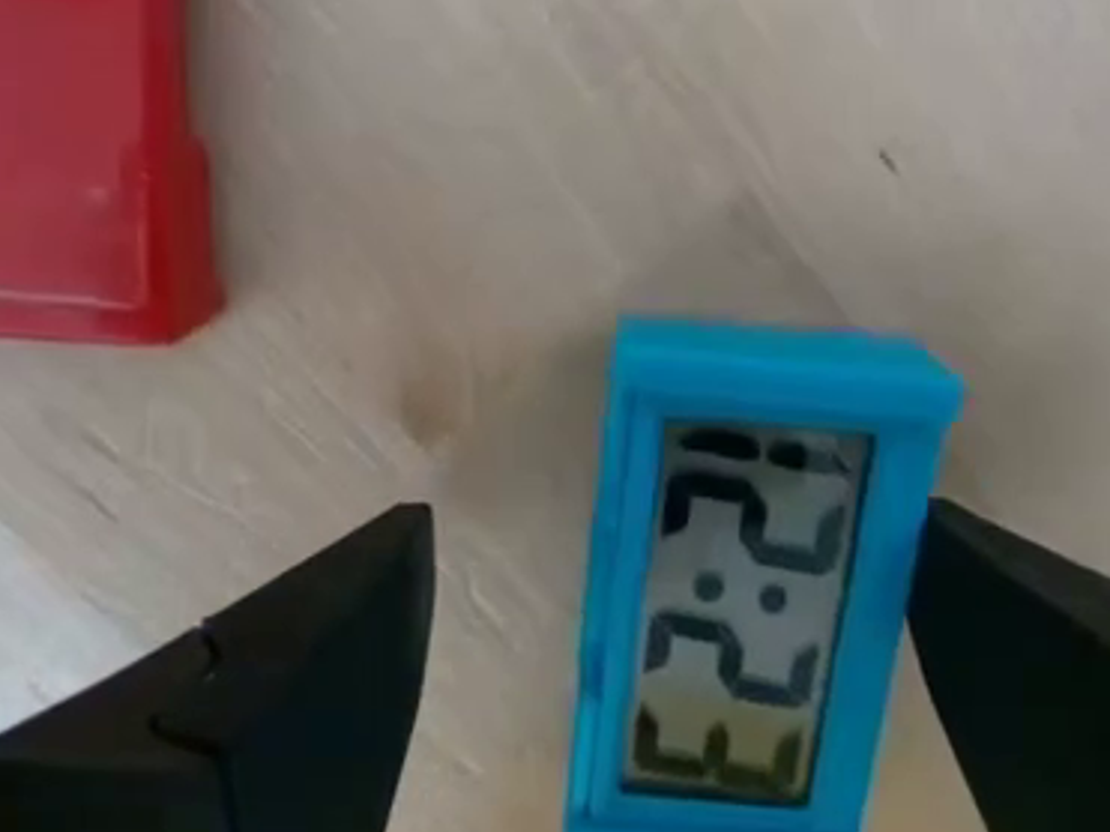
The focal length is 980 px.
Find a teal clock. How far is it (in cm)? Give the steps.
Location: (743, 594)
Edges: (587, 584), (903, 619)
Span in pixels = sqrt((903 - 587)**2 + (619 - 584)**2) = 318 px
Physical span ~ 3.4 cm
Depth = focal length * physical span / span in pixels = 980 * 3.4 / 318 = 10.5 cm
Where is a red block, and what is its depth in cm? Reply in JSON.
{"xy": [7, 91], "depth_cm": 8.8}
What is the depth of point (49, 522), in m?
0.118
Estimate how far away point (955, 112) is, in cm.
10.3
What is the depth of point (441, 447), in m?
0.114
